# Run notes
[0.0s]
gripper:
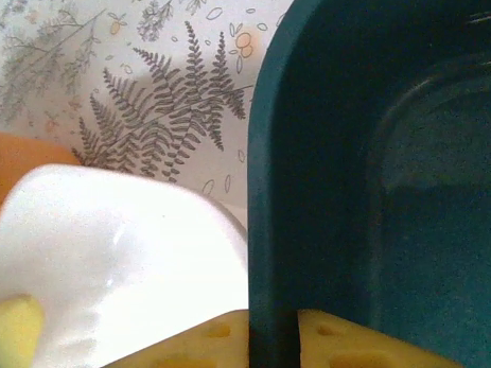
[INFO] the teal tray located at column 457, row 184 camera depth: 13.1 cm
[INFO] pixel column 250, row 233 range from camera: 8.5 cm
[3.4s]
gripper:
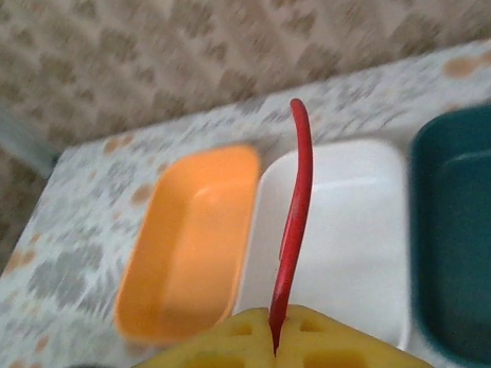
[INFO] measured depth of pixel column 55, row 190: 81.5 cm
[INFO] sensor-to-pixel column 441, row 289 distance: 37.5 cm
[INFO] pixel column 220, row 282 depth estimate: 50.4 cm
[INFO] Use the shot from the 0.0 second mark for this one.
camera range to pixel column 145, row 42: 24.7 cm
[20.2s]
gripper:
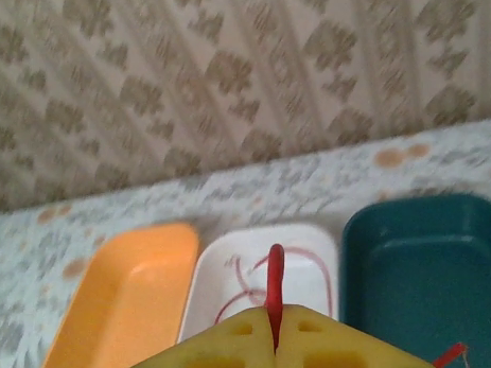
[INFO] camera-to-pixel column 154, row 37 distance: 54.4 cm
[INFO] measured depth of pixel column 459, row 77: 52.9 cm
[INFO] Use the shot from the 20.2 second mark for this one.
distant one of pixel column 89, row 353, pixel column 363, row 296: Pixel column 89, row 353
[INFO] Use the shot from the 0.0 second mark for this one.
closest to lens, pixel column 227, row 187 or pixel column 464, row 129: Pixel column 464, row 129
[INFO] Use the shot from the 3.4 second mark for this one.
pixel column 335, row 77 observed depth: 62.8 cm
